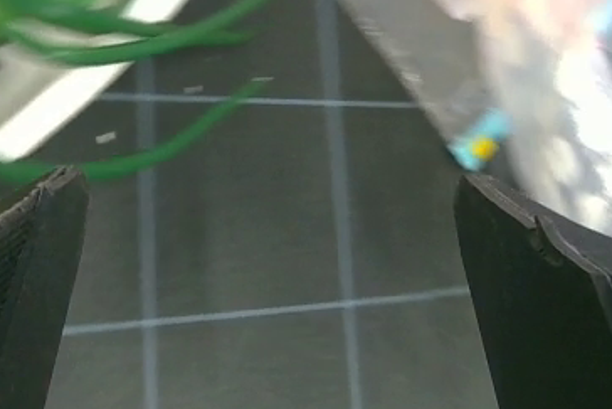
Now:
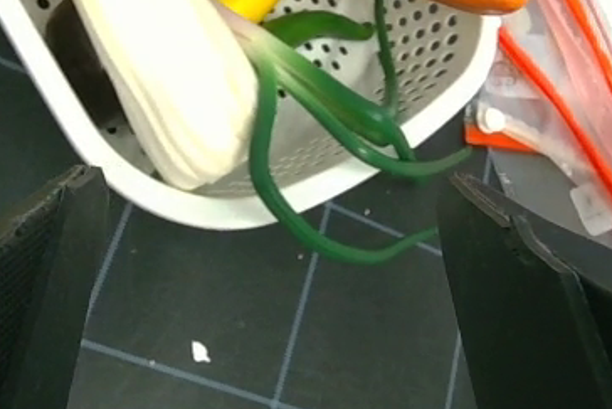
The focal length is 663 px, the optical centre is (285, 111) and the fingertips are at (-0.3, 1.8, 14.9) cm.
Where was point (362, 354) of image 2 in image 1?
[231, 238]
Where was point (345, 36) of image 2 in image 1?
out of view
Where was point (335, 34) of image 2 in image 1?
out of view
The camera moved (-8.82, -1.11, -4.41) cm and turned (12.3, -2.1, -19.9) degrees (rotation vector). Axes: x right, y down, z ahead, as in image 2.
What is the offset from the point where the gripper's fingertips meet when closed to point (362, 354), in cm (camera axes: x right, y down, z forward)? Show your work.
Same point in image 1: (231, 238)
Lens distortion: small
Without the rotation = (231, 238) rotated by (-12.3, 2.1, 19.9) degrees = (184, 366)
Shift in x = 184 − 362 = -178 px
Pixels from centre = 184 − 285 = -101 px
Depth = (focal length × move right − pixels from centre × move ahead) / shift = (663 × (-8.82) − (-101) × (-4.41)) / (-178) = (-5847.66 − 445.41) / (-178) = -6293.07 / (-178) = 35.4 cm
Right of the camera = (x − centre x) × depth / focal length = (362 − 285) × 35.4 / 663 = 4.1 cm
Down from the camera = (y − centre y) × depth / focal length = (354 − 111) × 35.4 / 663 = 13.0 cm
Offset = (right, down, depth) − fingertips = (4.1, 13.0, 35.4) − (-0.3, 1.8, 14.9) = (4.4, 11.2, 20.5) cm
Would the fingertips close on that exact spot? no
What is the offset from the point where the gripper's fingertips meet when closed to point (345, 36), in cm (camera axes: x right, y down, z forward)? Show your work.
Same point in image 1: out of view, so can't triangulate
Depth by eye ≈ 39.1 cm
Right of the camera = (x − centre x) × depth / focal length = (345 − 285) × 39.1 / 663 = 3.5 cm
Down from the camera = (y − centre y) × depth / focal length = (36 − 111) × 39.1 / 663 = -4.4 cm
Offset = (right, down, depth) − fingertips = (3.5, -4.4, 39.1) − (-0.3, 1.8, 14.9) = (3.8, -6.2, 24.2) cm
Would the fingertips close on that exact spot? no
